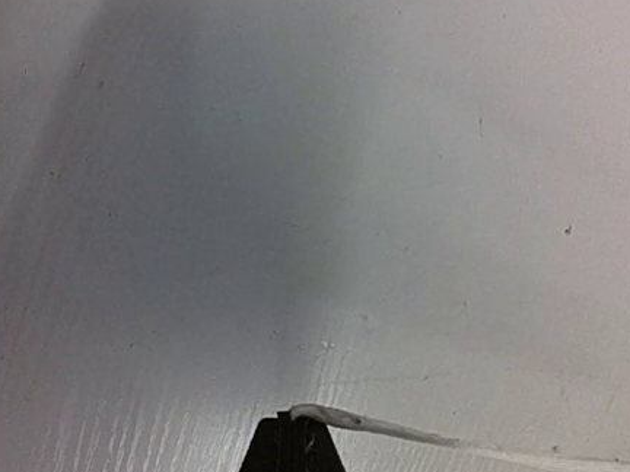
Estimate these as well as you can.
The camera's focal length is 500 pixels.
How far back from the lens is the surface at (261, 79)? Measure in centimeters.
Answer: 17.8
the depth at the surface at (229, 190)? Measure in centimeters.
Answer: 17.5
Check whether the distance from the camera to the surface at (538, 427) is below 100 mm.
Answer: No
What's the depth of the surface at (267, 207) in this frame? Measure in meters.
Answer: 0.177
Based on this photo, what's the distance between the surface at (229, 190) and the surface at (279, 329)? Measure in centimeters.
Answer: 5.3
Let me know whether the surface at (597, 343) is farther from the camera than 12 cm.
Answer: Yes
